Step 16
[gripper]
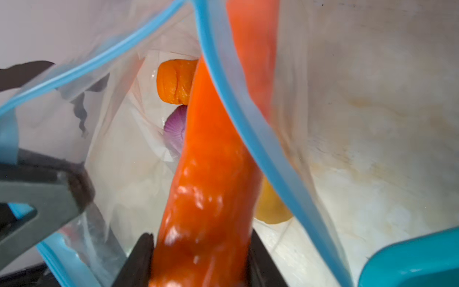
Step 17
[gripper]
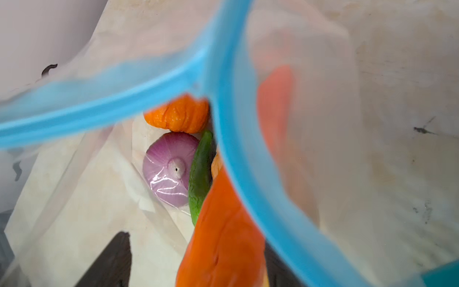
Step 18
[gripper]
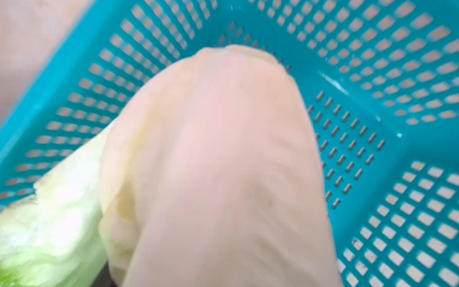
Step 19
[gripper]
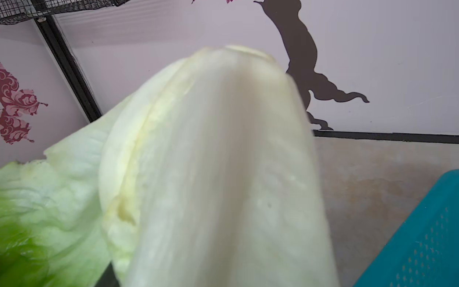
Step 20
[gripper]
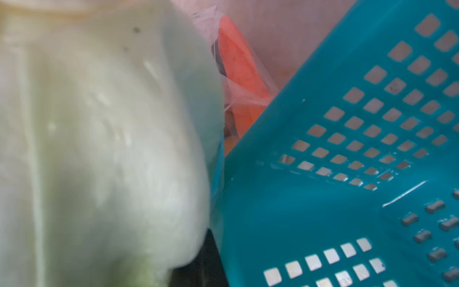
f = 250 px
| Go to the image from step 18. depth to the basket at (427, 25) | 142 millimetres |
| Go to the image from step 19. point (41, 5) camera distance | 506 millimetres |
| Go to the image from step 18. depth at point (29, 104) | 122 millimetres |
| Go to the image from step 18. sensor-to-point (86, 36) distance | 121 millimetres |
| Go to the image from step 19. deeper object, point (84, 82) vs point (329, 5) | point (84, 82) |
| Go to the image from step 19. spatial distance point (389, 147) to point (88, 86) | 732 millimetres |
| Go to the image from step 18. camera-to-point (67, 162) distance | 106 millimetres |
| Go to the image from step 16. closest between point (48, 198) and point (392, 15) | point (48, 198) |
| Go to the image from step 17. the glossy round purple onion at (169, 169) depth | 238 millimetres |
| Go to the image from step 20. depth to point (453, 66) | 107 millimetres |
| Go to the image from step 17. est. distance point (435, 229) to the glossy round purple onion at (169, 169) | 210 millimetres |
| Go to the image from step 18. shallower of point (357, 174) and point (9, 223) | point (9, 223) |
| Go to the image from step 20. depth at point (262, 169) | 133 millimetres |
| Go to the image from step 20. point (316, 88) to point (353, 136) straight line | 39 millimetres |
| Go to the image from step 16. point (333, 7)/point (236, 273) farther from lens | point (333, 7) |
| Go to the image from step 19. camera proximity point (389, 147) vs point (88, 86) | point (389, 147) |
